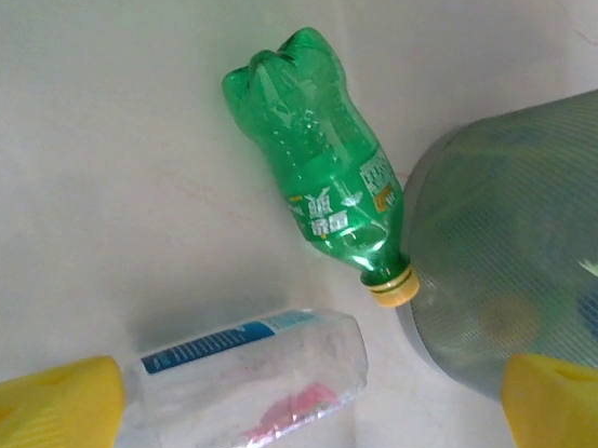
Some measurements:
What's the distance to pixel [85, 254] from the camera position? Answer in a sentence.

Pixel [85, 254] has a depth from the camera of 21cm.

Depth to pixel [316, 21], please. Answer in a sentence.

The distance from the camera to pixel [316, 21] is 26cm.

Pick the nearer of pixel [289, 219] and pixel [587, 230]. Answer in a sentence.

Measured from the camera, the closer of pixel [289, 219] and pixel [587, 230] is pixel [587, 230].

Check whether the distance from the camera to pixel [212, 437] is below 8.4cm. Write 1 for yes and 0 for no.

0

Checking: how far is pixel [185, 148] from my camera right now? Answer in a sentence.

In camera coordinates, pixel [185, 148] has a depth of 23cm.

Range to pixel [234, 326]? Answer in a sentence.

From the look of it, pixel [234, 326] is 25cm from the camera.

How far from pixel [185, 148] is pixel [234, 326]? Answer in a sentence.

The estimated distance from pixel [185, 148] to pixel [234, 326] is 10cm.

